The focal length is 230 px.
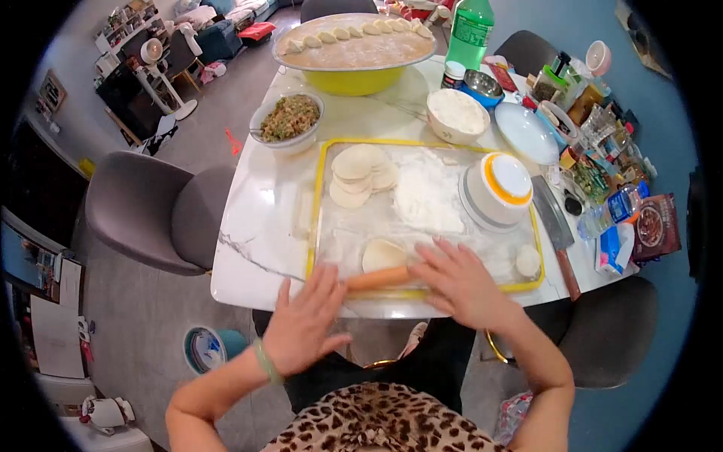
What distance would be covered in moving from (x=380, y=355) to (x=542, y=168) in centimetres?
101.9

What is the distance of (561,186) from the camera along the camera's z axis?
39.4 centimetres

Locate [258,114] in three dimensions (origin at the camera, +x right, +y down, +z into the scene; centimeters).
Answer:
(-19.8, -23.5, 42.5)

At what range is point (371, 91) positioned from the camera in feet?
1.776

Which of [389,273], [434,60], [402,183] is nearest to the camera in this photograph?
[389,273]

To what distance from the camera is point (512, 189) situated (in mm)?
305

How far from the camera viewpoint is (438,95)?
15.91 inches

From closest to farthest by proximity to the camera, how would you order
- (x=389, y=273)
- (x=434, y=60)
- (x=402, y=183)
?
(x=389, y=273) < (x=402, y=183) < (x=434, y=60)

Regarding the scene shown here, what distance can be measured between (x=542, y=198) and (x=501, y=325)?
1.078 feet

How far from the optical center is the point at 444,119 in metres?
0.385

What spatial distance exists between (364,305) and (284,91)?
1.926 feet

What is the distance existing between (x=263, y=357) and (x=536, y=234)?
1.668ft

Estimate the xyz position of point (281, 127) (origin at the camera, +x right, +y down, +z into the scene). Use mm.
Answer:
(-123, -168, 365)

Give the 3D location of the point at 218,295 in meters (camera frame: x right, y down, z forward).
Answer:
(-0.255, 0.135, 0.374)

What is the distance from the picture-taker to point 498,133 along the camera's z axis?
444mm

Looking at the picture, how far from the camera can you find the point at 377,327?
1.007 meters

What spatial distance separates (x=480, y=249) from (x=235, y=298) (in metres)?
0.438

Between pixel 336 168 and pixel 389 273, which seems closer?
pixel 389 273

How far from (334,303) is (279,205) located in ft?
0.706

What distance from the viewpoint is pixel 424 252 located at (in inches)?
12.72

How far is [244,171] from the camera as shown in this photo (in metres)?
0.451

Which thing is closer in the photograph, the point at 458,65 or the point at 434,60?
the point at 458,65
